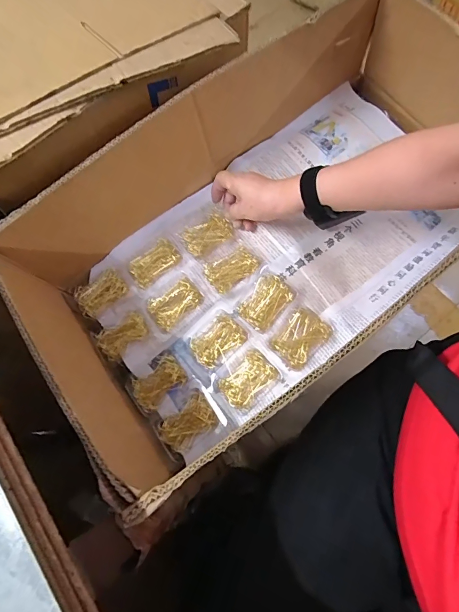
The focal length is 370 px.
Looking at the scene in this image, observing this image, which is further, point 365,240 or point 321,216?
point 365,240

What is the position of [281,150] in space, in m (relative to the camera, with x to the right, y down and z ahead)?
(0.086, -0.249, 0.569)

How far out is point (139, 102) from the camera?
1.731 feet

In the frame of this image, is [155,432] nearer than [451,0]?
Yes

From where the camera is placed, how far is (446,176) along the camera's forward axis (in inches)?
12.76

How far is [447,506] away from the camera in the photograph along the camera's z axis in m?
0.301

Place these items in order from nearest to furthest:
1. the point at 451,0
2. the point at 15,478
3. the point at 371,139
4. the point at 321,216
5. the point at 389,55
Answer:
1. the point at 15,478
2. the point at 321,216
3. the point at 389,55
4. the point at 371,139
5. the point at 451,0

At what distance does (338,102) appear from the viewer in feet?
1.903

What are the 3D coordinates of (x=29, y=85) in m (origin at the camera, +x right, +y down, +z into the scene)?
(-0.233, -0.262, 0.443)

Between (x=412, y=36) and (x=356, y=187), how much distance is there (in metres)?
0.233

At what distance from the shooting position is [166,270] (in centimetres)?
54.7

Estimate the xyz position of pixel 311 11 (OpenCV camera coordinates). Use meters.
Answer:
(0.334, -1.180, 1.387)

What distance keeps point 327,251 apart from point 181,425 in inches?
12.16

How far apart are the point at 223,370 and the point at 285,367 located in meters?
0.082

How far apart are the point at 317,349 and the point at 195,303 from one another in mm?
176

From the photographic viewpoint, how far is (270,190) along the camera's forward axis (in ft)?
1.499

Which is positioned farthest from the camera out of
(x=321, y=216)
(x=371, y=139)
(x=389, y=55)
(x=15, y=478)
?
(x=371, y=139)

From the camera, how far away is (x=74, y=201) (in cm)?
44.7

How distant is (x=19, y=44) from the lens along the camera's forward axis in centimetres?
47.4

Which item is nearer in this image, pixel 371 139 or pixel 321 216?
pixel 321 216

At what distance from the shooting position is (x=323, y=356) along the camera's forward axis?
47.9cm

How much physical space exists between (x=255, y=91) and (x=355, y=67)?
0.663 ft

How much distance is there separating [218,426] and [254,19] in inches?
66.61
